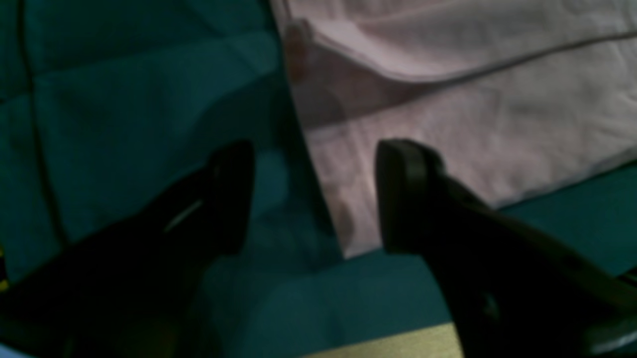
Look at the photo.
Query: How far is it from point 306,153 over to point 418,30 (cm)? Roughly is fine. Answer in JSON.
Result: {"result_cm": 8}
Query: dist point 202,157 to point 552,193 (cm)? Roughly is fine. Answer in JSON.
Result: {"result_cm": 19}
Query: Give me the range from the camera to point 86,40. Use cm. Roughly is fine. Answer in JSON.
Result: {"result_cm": 13}
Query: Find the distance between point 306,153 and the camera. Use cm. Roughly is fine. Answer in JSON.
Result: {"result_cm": 14}
